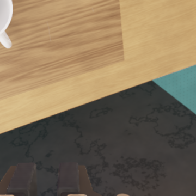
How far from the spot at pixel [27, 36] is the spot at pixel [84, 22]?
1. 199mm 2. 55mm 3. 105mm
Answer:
3. 105mm
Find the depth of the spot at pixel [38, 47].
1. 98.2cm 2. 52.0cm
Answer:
2. 52.0cm
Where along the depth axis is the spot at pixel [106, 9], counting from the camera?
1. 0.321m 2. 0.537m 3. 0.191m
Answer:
2. 0.537m
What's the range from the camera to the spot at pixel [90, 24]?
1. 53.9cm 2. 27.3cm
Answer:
1. 53.9cm
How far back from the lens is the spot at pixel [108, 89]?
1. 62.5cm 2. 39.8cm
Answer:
1. 62.5cm
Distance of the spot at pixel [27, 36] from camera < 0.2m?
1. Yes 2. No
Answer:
2. No
